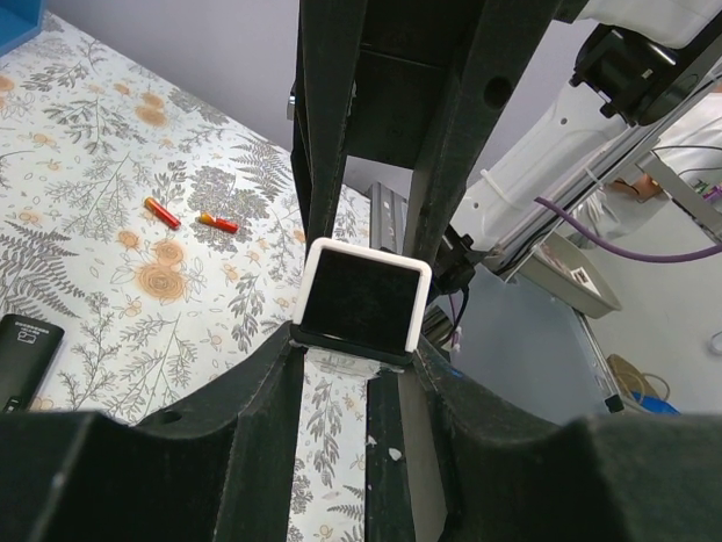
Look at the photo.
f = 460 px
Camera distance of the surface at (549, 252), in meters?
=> ~1.087 meters
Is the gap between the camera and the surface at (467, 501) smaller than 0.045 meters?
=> nope
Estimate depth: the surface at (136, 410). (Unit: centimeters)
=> ~33.6 centimeters
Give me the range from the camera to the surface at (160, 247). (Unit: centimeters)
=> ~45.3 centimeters
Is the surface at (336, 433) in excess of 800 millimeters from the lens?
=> nope
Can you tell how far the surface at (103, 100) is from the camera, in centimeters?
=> ~55.6 centimeters
